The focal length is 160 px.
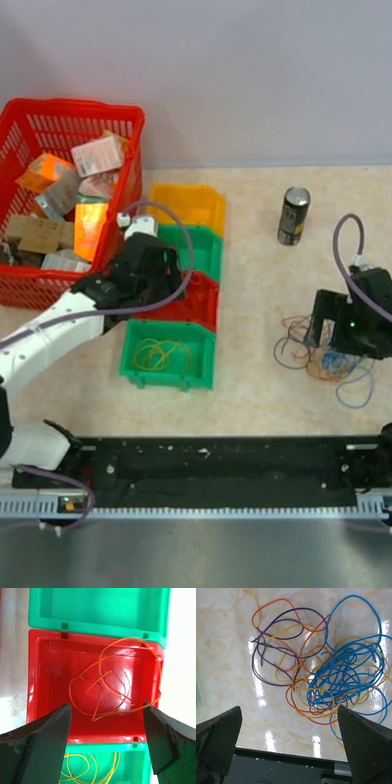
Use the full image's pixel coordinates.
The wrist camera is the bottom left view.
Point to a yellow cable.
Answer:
(96, 768)

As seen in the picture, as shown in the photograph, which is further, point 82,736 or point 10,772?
point 82,736

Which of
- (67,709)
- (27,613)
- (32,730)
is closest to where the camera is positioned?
(32,730)

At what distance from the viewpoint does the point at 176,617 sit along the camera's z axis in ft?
0.87

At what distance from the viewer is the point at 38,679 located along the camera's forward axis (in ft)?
0.55

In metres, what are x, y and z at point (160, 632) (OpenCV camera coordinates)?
(0.085, -0.073, 0.214)

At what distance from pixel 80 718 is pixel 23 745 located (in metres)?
0.18

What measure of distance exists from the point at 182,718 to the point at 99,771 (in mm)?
178

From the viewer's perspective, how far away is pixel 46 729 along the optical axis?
0.292 feet

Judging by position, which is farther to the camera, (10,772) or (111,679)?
(111,679)

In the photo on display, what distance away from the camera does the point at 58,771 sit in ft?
0.36

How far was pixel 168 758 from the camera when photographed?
8.3 centimetres

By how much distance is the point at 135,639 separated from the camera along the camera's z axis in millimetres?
176

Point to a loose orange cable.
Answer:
[105, 685]

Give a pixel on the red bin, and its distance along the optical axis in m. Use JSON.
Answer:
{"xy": [38, 678], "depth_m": 0.168}

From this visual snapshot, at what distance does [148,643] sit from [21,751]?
16.3cm

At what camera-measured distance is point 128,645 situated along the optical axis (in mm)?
177

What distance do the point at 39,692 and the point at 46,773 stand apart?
0.10 meters

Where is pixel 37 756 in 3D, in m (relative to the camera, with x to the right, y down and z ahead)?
(-0.029, 0.034, 0.078)

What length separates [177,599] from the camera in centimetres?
26.1
